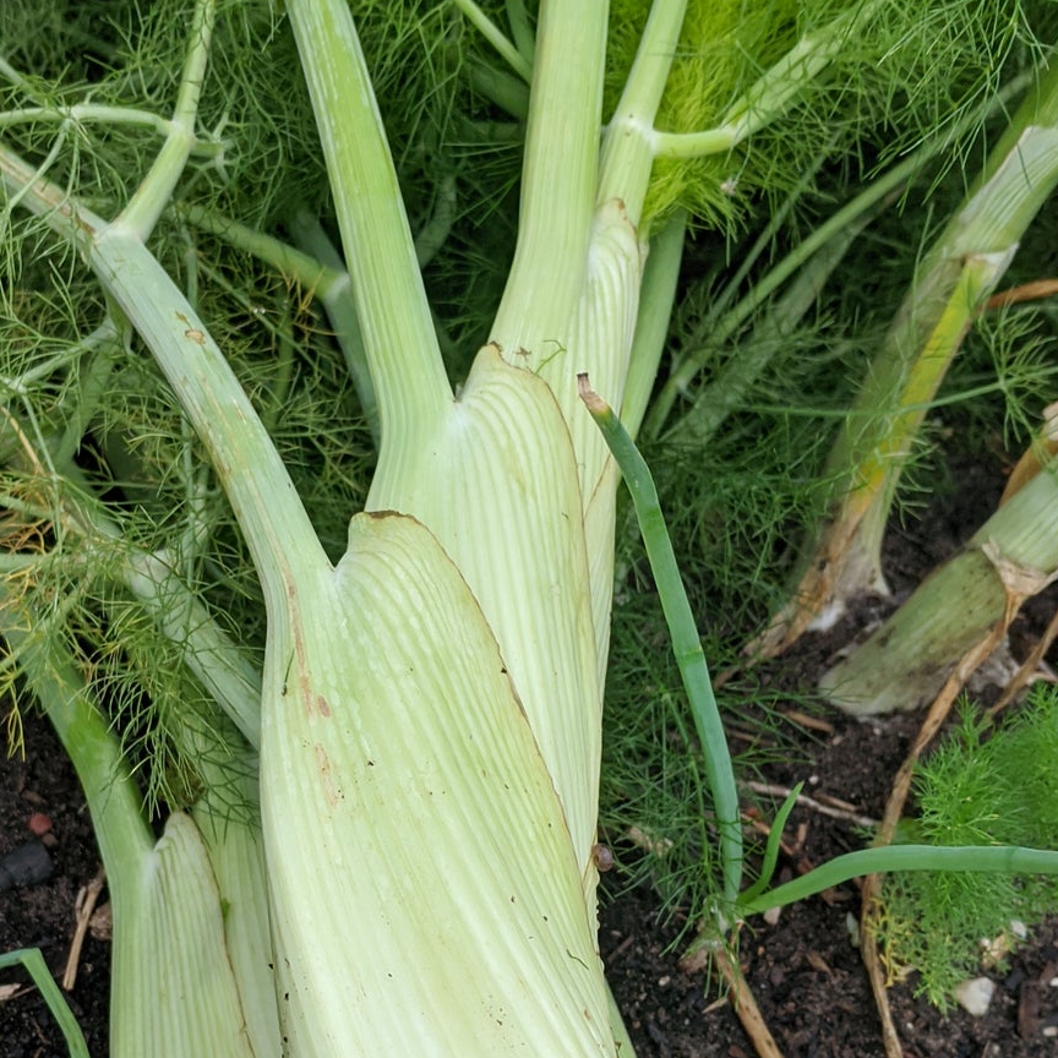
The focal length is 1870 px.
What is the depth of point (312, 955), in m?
0.279
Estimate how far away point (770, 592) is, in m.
0.405
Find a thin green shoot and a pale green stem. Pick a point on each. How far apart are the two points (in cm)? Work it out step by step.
Thin green shoot: pixel (679, 641), depth ≈ 29.6 cm
Pale green stem: pixel (147, 315), depth ≈ 31.2 cm
Difference across the image ≈ 10.3 cm
Depth difference = 31.2 - 29.6 = 1.6 cm
Straight-line distance = √(difference across the image² + depth difference²) = √(10.3² + 1.6²) = 10.4 cm
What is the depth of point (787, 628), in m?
0.407
